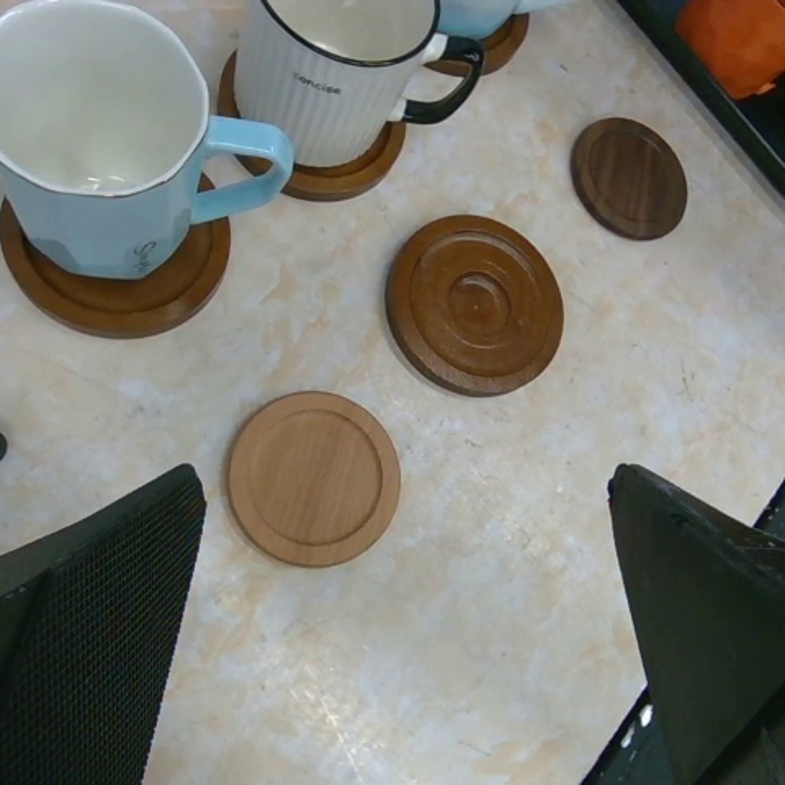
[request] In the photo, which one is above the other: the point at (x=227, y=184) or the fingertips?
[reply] In the photo, the point at (x=227, y=184) is above the fingertips.
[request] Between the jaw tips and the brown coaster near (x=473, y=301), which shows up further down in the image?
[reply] The jaw tips are further down in the image.
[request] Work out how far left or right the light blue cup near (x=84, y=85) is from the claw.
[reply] For the light blue cup near (x=84, y=85): 0.135 meters left.
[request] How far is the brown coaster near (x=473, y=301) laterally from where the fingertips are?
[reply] Should be 0.039 meters right.
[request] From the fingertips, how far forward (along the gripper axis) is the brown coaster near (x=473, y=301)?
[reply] Still 0.228 meters.
